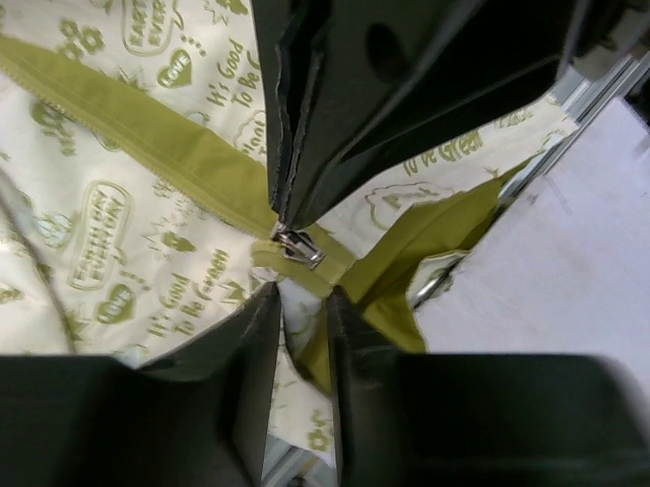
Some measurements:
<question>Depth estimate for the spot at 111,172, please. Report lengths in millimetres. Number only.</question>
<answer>287</answer>
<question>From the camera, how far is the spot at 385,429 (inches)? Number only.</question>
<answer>1.9</answer>
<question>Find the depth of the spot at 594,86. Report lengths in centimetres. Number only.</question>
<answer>32.3</answer>
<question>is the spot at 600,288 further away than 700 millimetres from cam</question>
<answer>Nope.</answer>
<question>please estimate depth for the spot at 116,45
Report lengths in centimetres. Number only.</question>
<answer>28.4</answer>
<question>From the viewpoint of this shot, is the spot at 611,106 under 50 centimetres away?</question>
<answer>Yep.</answer>
